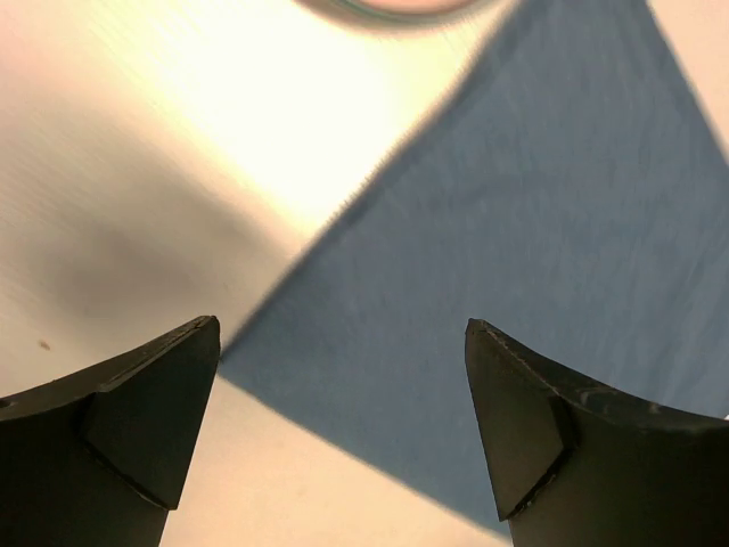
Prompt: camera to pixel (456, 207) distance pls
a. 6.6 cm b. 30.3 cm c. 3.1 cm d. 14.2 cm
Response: b. 30.3 cm

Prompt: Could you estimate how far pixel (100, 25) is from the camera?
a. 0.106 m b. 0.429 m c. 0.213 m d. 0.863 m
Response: c. 0.213 m

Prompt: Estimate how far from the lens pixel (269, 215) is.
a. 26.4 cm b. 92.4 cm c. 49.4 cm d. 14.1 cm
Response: a. 26.4 cm

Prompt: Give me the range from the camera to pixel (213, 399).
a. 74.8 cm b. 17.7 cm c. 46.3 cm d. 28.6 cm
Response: d. 28.6 cm

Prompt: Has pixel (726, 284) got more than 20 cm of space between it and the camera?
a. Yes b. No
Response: a. Yes

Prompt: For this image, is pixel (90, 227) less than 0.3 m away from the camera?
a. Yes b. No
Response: a. Yes

